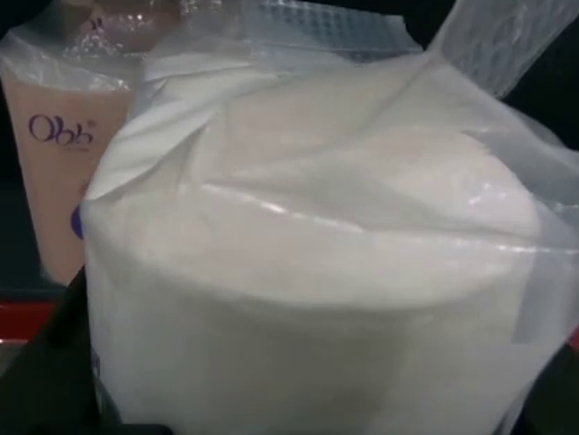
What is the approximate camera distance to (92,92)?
0.240m

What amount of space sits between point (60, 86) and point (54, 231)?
112mm

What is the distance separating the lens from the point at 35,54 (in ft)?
0.767

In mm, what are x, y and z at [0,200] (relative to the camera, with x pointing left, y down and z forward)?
(271, -16, 399)

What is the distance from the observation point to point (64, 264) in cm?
32.8

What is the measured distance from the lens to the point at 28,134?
0.249 metres

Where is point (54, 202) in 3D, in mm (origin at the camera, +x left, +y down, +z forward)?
(155, -10, 284)

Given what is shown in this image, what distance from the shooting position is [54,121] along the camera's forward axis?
0.247m

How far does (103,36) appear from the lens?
9.81 inches

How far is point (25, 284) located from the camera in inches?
13.74

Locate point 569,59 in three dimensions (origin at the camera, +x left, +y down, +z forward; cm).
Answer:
(-36.7, -20.8, 64.0)

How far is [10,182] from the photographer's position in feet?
1.362

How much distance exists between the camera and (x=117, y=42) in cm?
25.0
